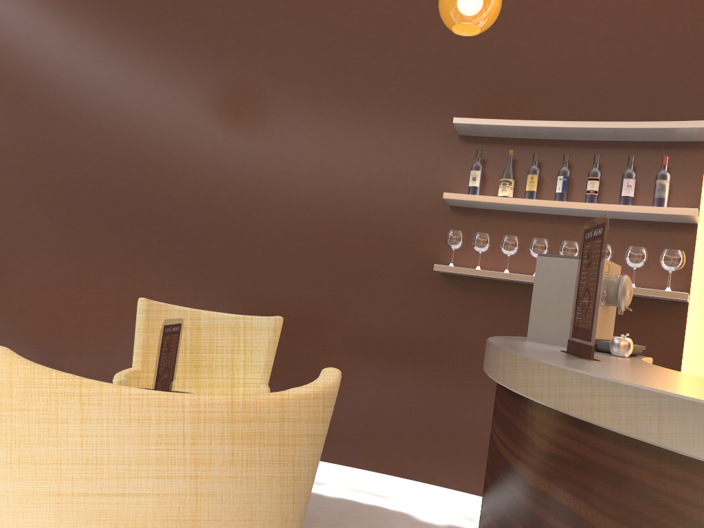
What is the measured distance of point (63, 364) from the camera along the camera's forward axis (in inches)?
156

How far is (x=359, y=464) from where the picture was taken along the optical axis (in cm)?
380

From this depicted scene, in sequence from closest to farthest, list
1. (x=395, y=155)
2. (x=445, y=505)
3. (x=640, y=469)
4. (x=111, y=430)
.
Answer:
1. (x=111, y=430)
2. (x=640, y=469)
3. (x=445, y=505)
4. (x=395, y=155)

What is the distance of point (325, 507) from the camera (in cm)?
334

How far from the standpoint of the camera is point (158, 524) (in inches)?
41.4

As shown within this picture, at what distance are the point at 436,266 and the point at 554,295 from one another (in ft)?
4.10

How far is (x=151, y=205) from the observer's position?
4017mm

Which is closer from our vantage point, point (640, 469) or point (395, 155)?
point (640, 469)

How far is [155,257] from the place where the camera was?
4.00m

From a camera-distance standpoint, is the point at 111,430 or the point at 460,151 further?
the point at 460,151

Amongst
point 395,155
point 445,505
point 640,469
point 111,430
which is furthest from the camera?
point 395,155

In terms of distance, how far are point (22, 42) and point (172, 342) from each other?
2.96 m

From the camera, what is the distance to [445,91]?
3.84 metres

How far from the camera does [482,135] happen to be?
3740mm

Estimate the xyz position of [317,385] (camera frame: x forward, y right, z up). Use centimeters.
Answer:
(127, -7, -25)

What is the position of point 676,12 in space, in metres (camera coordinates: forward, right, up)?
(3.39, 1.81, 1.40)

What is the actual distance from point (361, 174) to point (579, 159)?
4.31 feet

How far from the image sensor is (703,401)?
103 cm

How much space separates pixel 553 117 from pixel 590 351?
2282mm

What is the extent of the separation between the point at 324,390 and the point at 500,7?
7.51 ft

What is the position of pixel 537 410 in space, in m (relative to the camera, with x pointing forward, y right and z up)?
(1.53, 0.46, -0.37)

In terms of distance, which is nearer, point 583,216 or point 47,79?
point 583,216

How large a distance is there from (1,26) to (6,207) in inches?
46.8
